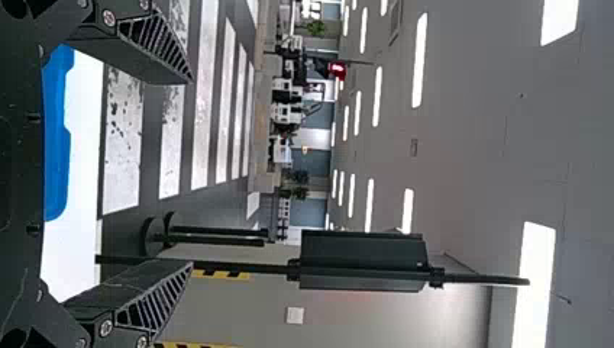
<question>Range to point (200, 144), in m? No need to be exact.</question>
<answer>Its depth is about 3.34m.</answer>
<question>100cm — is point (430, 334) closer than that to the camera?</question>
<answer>No</answer>
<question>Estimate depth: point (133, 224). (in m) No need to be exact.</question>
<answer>Close to 2.08m.</answer>
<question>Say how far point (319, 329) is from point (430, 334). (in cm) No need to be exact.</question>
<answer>It's about 84cm.</answer>
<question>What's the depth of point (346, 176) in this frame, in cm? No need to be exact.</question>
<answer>Roughly 889cm from the viewpoint.</answer>
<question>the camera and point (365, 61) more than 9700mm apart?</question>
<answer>No</answer>
